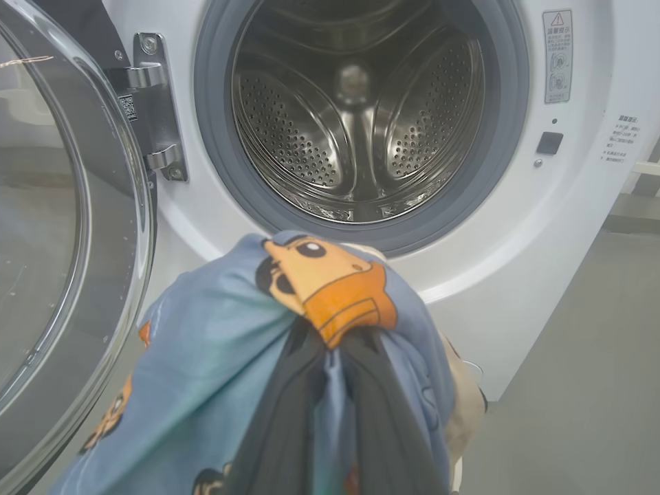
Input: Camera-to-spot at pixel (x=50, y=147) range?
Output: 20.4 centimetres
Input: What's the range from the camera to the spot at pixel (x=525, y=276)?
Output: 39.9 centimetres
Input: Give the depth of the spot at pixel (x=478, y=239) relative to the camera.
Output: 39.0 centimetres
